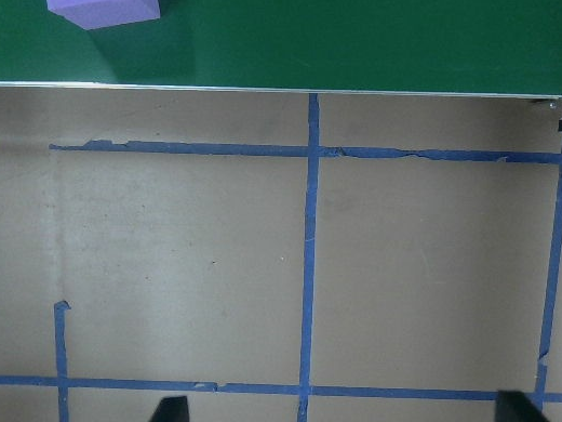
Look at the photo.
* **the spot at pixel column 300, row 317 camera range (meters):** 0.496
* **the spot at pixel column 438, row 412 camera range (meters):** 0.501
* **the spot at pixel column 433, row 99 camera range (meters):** 0.464
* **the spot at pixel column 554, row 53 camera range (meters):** 0.383
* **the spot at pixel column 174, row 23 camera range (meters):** 0.393
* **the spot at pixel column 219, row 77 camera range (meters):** 0.396
